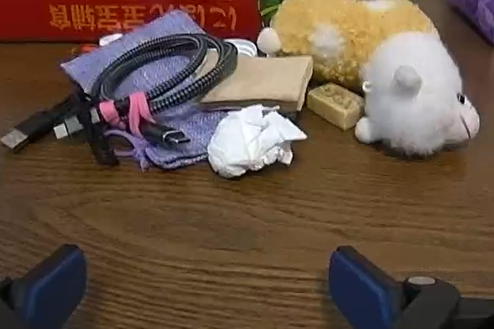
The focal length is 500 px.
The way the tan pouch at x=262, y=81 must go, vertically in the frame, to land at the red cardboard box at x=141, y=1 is up.
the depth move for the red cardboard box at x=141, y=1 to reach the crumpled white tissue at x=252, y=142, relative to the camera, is closer
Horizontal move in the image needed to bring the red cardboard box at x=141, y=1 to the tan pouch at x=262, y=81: right.
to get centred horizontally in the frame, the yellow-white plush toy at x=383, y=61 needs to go left.
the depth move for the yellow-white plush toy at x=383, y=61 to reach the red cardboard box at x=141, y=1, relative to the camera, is farther
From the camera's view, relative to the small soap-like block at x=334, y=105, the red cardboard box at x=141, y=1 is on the left.
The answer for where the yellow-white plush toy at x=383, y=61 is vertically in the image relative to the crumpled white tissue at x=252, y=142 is up.
